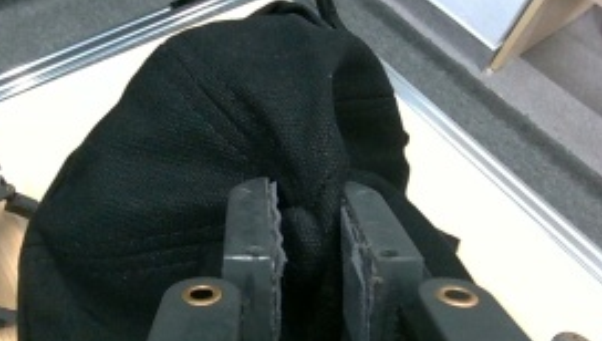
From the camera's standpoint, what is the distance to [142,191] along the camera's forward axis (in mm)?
127

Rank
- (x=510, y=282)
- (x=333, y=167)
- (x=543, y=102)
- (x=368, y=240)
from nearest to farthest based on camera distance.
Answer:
(x=368, y=240) → (x=333, y=167) → (x=510, y=282) → (x=543, y=102)

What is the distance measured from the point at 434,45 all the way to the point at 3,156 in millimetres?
1420

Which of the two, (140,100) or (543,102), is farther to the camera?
(543,102)

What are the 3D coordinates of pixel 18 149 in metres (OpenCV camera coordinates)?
(-0.291, -0.022, 0.471)

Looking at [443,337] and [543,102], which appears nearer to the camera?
[443,337]

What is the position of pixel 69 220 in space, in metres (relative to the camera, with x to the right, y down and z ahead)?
(-0.068, 0.015, 0.136)

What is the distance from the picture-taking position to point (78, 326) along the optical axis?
0.443 feet

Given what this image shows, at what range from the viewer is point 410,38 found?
1.622 metres

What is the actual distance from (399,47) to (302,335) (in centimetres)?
158.6

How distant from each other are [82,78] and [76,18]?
1107 millimetres

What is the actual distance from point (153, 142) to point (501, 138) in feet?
4.725

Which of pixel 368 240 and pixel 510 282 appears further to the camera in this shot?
pixel 510 282

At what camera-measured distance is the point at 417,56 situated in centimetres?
158.2

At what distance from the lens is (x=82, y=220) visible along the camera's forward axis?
132 millimetres

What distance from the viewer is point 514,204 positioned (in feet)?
1.751

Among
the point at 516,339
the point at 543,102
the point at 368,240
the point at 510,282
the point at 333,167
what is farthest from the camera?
the point at 543,102

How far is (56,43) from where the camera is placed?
1.405 m

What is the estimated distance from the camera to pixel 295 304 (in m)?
0.103

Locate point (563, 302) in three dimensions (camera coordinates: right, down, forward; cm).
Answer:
(25.0, 12.7, 47.8)

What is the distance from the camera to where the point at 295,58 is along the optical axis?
140mm

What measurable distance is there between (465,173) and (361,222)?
0.486 meters

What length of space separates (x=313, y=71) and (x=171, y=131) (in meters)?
0.042
